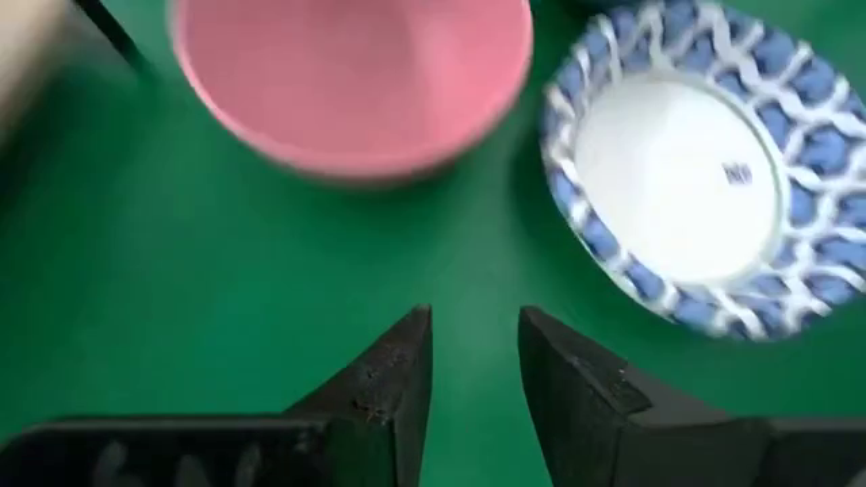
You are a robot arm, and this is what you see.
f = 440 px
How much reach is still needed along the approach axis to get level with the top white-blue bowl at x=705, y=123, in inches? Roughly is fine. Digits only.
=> 7
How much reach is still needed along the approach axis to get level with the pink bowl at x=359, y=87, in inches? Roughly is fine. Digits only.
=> 6
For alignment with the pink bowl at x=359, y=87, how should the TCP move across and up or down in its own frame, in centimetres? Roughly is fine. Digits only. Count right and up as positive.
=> -5, 6
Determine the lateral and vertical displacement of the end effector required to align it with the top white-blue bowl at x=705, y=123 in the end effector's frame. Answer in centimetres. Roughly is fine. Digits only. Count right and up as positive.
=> 15, 4
